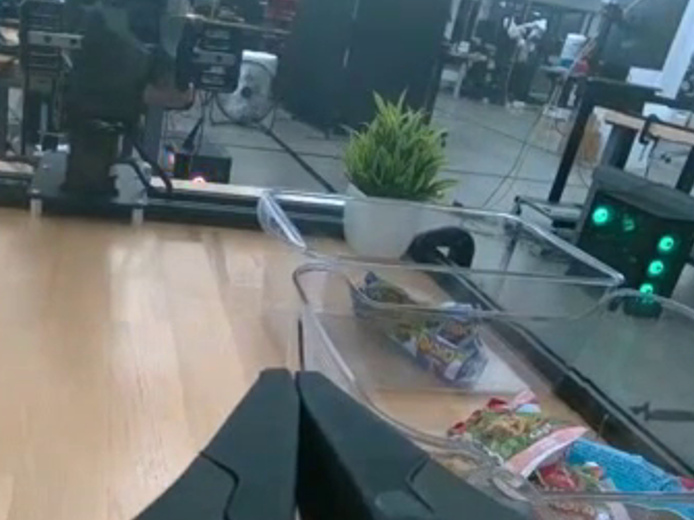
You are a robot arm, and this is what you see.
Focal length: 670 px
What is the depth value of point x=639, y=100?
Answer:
3.72 meters.
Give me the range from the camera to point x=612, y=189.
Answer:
3.52 meters.
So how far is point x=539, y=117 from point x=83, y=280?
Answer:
4.05 meters.
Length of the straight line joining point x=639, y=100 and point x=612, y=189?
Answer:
0.54 meters.
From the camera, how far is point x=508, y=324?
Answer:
0.48 meters.
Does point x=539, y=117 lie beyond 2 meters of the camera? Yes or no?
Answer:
Yes.
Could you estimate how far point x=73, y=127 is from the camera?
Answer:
0.66 meters.
